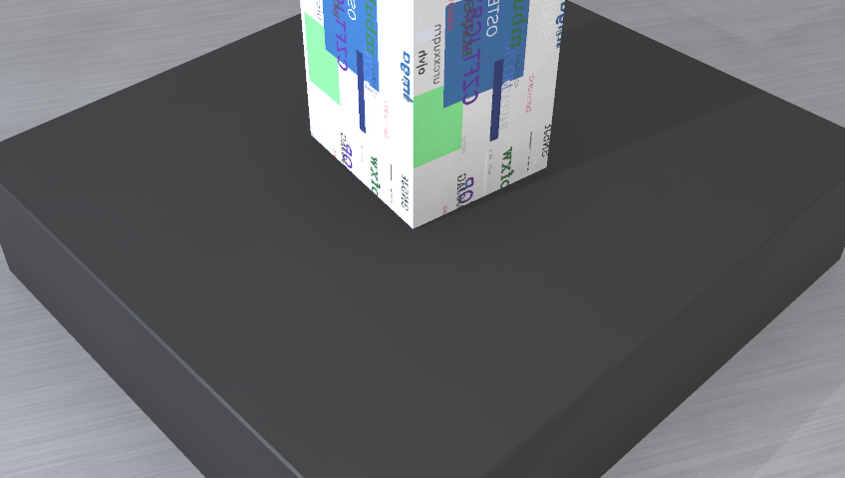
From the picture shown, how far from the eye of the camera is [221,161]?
0.37 m

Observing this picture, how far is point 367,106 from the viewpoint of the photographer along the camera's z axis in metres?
0.34

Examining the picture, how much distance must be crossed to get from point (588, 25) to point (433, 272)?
6.93 inches

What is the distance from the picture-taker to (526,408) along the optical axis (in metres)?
0.29

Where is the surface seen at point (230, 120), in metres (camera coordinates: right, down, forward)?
(-0.075, -0.046, 0.393)

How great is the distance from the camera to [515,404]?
289 millimetres

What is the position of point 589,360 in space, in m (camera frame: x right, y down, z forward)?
(0.050, 0.036, 0.301)

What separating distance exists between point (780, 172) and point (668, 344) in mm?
92

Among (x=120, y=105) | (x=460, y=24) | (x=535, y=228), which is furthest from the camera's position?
(x=120, y=105)

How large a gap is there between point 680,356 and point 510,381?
73 millimetres

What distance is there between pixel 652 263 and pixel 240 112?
0.561 feet

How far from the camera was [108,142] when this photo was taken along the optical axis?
382mm

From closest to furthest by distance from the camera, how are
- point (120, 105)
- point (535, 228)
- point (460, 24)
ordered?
point (460, 24)
point (535, 228)
point (120, 105)

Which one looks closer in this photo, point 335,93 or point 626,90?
point 335,93

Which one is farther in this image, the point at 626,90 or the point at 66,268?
the point at 626,90

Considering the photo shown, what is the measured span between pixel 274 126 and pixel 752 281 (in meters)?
0.19

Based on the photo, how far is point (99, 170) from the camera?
0.37 metres

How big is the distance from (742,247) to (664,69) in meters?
0.11

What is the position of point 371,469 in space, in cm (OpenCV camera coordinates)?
(-1.4, 6.2, 27.2)

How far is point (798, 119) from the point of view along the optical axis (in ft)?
1.30

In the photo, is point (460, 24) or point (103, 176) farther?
point (103, 176)

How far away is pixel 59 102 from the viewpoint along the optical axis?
20.05 inches

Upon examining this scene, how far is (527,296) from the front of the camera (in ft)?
1.05
